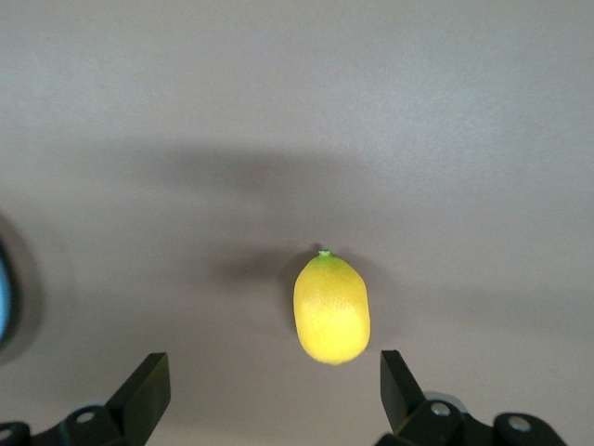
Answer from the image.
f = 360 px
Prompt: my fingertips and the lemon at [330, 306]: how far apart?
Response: Close to 97 mm.

